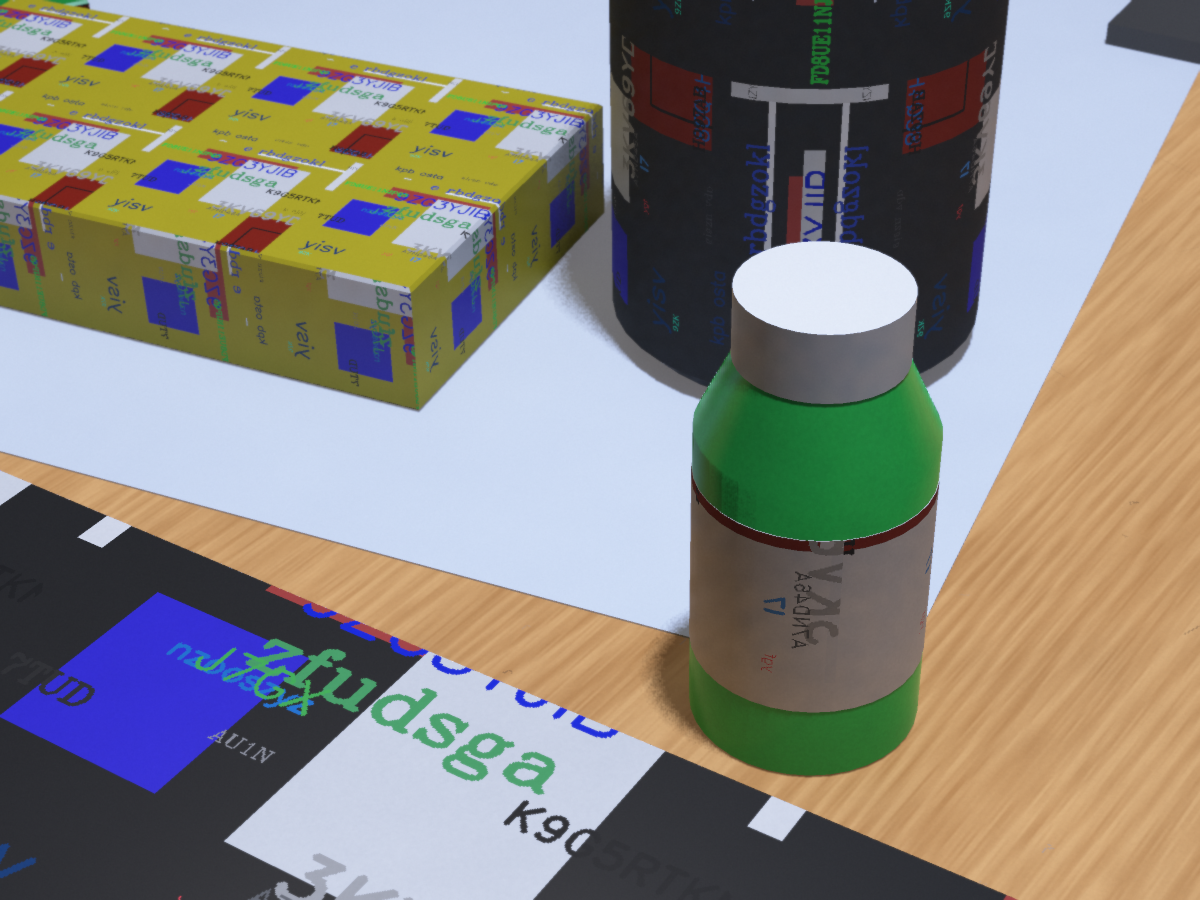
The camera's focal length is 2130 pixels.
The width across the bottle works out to 41 millimeters.
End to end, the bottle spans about 95 millimeters.
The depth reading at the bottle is 347 millimeters.
